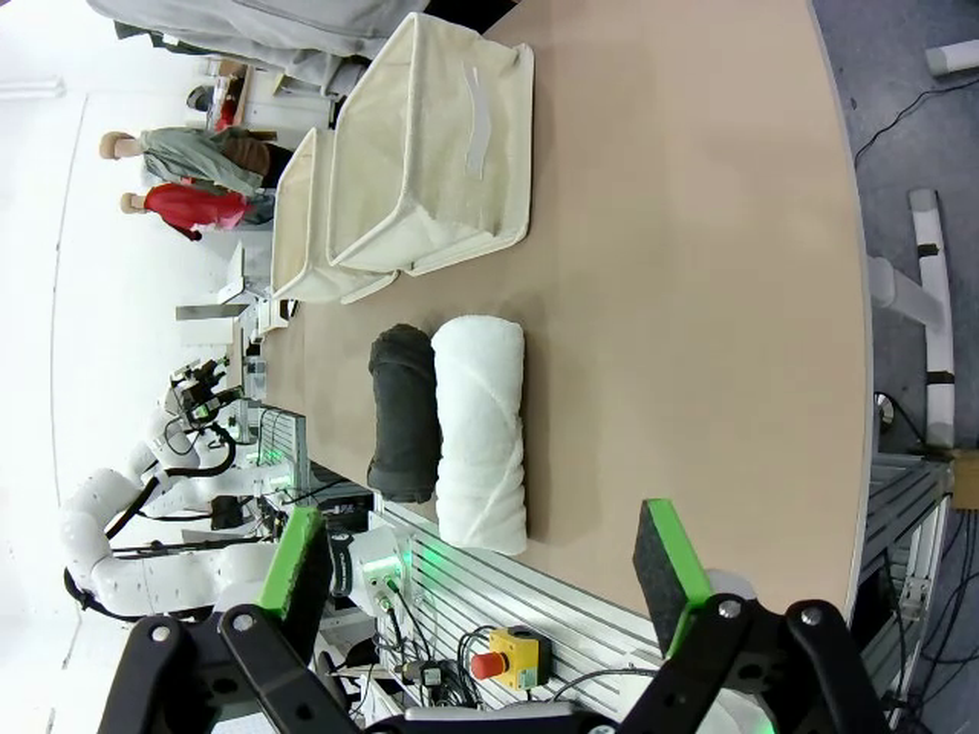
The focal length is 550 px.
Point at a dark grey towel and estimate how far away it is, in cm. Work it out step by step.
Position in the image: (403, 473)
Opposite edges: (403, 500), (405, 324)
Apparent size = √((405 − 403)² + (500 − 324)²) = 176 px
Real size ≈ 20.9 cm
Depth = focal length × real size ÷ apparent size = 550 × 20.9 ÷ 176 = 65.3 cm
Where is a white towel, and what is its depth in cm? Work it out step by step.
Position in the image: (478, 347)
Opposite edges: (477, 317), (479, 548)
Apparent size = √((479 − 477)² + (548 − 317)²) = 231 px
Real size ≈ 20.5 cm
Depth = focal length × real size ÷ apparent size = 550 × 20.5 ÷ 231 = 48.8 cm
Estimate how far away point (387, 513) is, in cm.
117.6
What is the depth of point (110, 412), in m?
3.987
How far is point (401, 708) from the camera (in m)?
1.102
